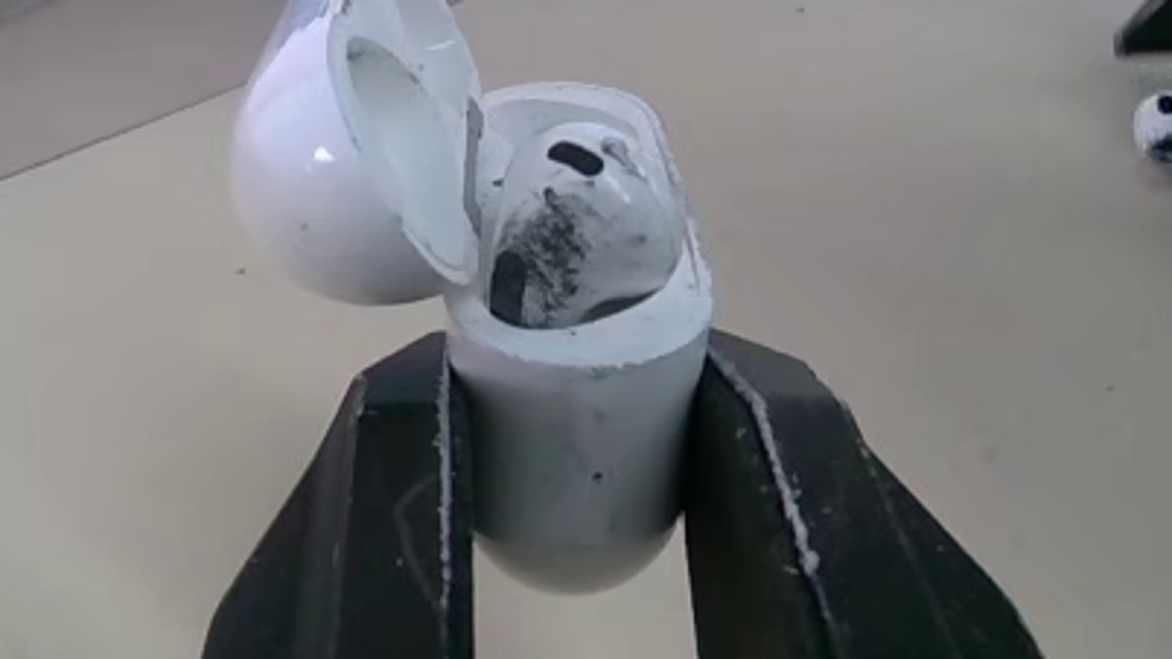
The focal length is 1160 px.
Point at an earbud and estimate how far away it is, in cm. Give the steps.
Location: (584, 231)
Endpoints: (494, 225), (683, 225)
Apparent size = 683 - 494 = 189 px
Physical size ~ 1.4 cm
Depth = focal length * physical size / apparent size = 1160 * 1.4 / 189 = 8.6 cm
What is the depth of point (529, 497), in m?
0.084
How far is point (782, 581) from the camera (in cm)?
6.6
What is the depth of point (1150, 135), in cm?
26.5
